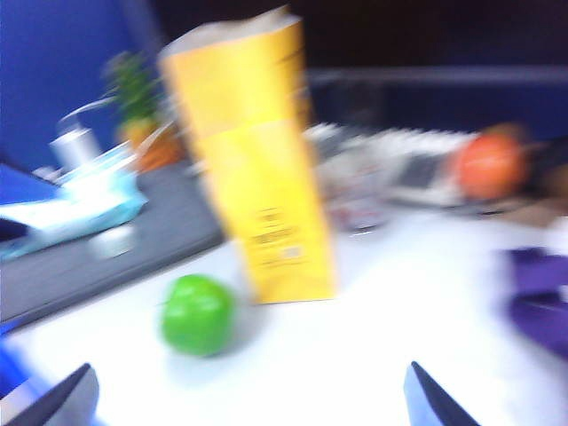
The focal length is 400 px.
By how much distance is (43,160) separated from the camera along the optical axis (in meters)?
0.79

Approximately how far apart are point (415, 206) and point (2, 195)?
1.572 feet

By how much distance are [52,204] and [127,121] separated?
8.19 inches

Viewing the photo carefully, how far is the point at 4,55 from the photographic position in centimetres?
69.9

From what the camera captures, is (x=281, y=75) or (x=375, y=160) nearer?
(x=281, y=75)

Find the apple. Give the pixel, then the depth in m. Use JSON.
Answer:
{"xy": [197, 312], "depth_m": 0.380}

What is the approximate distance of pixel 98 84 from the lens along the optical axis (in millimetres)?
853

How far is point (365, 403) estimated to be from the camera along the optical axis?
34.9 centimetres

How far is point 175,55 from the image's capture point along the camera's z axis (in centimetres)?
31.4

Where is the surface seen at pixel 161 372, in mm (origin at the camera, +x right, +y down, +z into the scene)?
(-130, 164, 413)

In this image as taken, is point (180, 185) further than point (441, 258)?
Yes

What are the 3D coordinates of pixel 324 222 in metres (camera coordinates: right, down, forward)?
(0.036, 0.011, 0.406)

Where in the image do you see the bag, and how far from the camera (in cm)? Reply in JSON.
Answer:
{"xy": [253, 160], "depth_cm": 35.9}

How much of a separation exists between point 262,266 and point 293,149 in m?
0.14

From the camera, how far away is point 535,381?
33.7 centimetres

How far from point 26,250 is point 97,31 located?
49.0 cm

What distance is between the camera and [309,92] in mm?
762

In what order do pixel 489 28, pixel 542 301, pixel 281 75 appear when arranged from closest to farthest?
1. pixel 281 75
2. pixel 542 301
3. pixel 489 28

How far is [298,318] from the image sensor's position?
440 mm
